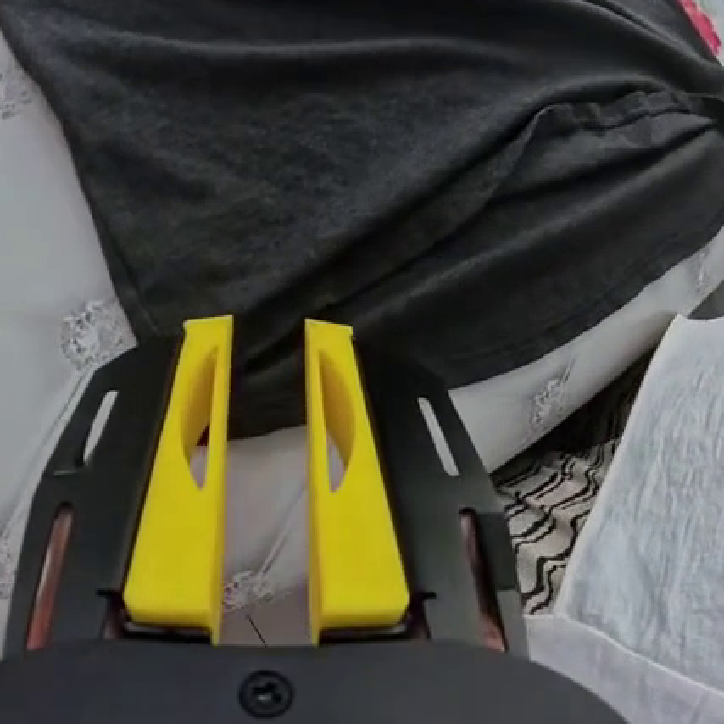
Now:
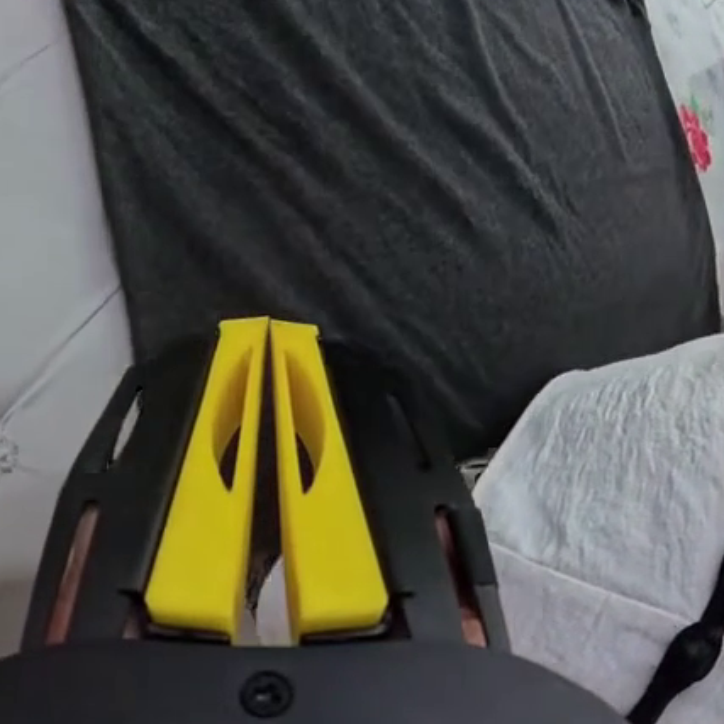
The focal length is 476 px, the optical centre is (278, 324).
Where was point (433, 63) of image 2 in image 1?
[371, 31]
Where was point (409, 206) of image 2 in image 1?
[382, 201]
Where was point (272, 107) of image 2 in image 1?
[195, 141]
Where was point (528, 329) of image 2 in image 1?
[563, 301]
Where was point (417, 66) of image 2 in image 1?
[354, 40]
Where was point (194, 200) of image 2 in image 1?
[134, 269]
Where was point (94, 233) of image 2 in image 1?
[43, 332]
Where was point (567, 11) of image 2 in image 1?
out of view
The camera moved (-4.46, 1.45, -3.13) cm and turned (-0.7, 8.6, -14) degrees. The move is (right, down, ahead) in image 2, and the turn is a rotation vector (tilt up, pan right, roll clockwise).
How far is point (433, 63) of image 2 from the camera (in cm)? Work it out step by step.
Match in image 1: (371, 31)
Lens distortion: too large to triangulate
Estimated depth ≈ 27.3 cm
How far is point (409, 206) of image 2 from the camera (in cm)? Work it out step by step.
Match in image 1: (382, 201)
Lens distortion: small
Without the rotation = (382, 201) rotated by (0.7, -8.6, 14) degrees = (336, 218)
Shift in x = 336 - 409 = -73 px
Pixels from centre = 336 - 278 = 58 px
Depth = (focal length * move right - pixels from centre * move ahead) / shift = (476 * (-4.46) - 58 * (-3.13)) / (-73) = (-2122.96 - (-181.54)) / (-73) = -1941.42 / (-73) = 26.6 cm
